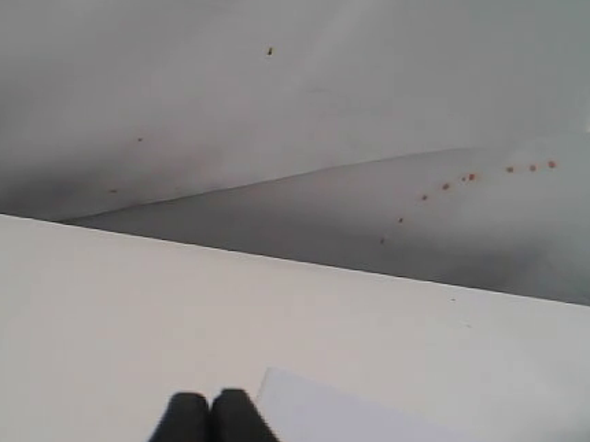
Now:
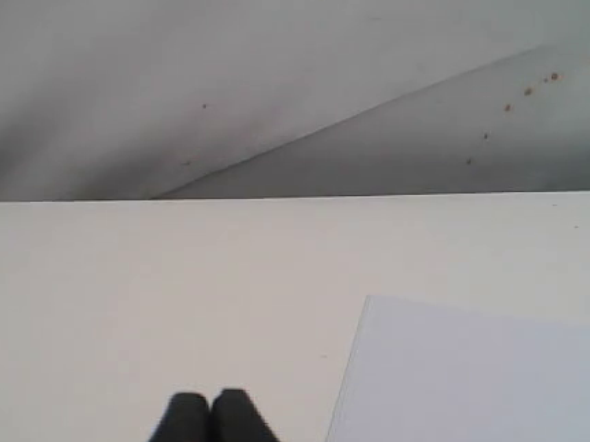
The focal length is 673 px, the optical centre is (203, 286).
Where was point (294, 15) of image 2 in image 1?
[242, 72]
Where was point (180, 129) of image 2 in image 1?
[111, 158]
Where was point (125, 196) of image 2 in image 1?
[43, 213]
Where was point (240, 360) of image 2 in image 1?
[133, 422]
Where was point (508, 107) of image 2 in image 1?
[425, 197]
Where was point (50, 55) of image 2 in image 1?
out of view
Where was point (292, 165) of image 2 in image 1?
[217, 212]
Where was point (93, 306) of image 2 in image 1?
out of view
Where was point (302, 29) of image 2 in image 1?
[248, 87]
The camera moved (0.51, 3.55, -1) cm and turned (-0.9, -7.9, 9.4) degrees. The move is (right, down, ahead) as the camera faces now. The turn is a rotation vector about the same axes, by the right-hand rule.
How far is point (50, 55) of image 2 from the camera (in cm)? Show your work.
Match in image 1: out of view, so can't triangulate
Depth ≈ 74.5 cm
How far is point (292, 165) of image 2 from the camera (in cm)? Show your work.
Match in image 1: (217, 212)
Lens distortion: small
Corrected for the turn = (217, 212) rotated by (0.9, 7.9, -9.4) degrees = (297, 191)
Disparity in y = 191 - 165 = 26 px
Pixels from centre = 191 - 286 = -95 px
Depth = (focal length × move down - pixels from centre × move ahead) / disparity = (673 × 3.55 - (-95) × (-1)) / 26 = (2389.15 - 95) / 26 = 2294.15 / 26 = 88.2 cm
